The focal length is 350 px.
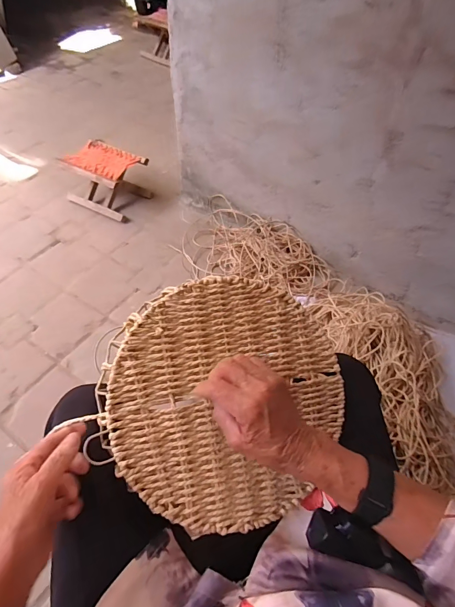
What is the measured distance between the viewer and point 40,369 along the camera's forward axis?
40.92 inches

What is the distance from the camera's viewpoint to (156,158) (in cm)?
180.9

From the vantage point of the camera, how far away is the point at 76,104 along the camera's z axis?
2317 mm

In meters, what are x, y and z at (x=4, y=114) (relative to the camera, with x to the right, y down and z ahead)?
(-1.312, -1.115, 2.076)

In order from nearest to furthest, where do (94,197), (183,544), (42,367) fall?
(183,544), (42,367), (94,197)

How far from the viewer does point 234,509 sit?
383 millimetres

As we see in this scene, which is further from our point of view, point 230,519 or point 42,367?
point 42,367

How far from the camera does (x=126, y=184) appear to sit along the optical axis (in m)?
1.554

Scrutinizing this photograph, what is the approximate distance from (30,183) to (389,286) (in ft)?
5.223

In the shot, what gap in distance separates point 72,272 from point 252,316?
1.037 metres

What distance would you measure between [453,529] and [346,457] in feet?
0.325

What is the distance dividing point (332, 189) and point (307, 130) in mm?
199

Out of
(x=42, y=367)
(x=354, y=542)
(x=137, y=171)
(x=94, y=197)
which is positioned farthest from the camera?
(x=137, y=171)

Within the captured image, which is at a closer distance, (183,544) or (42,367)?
(183,544)

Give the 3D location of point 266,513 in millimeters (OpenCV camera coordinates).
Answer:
(45, 241, 393)

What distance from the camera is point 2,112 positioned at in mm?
2082

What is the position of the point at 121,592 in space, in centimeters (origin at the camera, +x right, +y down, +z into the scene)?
(-10.3, 28.1, 33.2)

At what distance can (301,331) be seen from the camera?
44.4 centimetres

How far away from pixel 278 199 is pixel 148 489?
1.103m

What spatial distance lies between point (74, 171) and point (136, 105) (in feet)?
4.218

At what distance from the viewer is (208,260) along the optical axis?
134.7cm

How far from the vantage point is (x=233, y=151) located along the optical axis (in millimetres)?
1260

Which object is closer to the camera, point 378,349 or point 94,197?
point 378,349
